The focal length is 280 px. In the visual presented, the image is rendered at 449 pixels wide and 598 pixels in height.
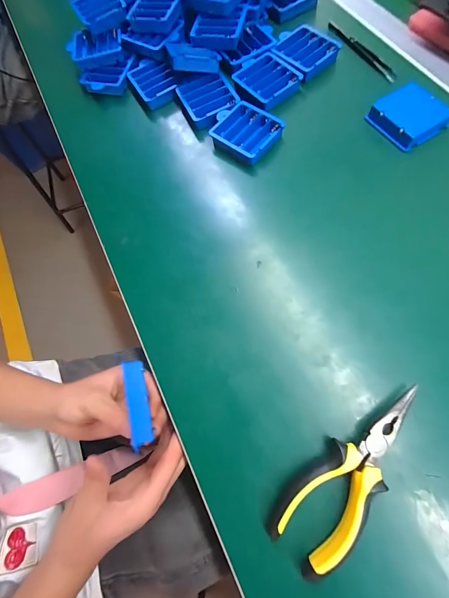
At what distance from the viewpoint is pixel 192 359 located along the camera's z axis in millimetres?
264

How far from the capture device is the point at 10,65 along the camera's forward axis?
0.726 m

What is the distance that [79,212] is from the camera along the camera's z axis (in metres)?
1.316

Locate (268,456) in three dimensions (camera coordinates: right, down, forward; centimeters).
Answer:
(3.7, 13.2, 23.1)

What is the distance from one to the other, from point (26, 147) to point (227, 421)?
1673 millimetres

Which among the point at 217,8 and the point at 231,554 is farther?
the point at 217,8

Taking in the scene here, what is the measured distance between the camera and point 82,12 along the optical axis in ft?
1.269

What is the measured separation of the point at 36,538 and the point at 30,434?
0.104 meters

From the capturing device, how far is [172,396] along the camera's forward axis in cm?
25.3

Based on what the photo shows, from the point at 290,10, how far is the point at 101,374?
54.0 cm

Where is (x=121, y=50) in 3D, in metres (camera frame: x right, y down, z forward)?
(-0.142, -0.343, 0.381)

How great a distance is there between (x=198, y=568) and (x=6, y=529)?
21.9 cm

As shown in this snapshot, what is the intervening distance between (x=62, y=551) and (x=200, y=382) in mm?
164

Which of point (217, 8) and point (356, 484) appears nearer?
point (356, 484)

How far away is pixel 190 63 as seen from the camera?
0.337m

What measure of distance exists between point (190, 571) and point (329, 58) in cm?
65.3

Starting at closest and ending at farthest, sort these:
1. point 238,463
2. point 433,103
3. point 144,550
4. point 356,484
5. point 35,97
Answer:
point 356,484, point 238,463, point 433,103, point 144,550, point 35,97

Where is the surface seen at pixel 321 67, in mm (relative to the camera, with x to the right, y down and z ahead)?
(123, -293, 350)

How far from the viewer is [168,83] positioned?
14.30 inches

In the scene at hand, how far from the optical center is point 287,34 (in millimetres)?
360

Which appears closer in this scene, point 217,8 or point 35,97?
point 217,8

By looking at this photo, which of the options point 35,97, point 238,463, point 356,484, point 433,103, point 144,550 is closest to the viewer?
point 356,484

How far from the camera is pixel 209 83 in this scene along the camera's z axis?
13.90 inches
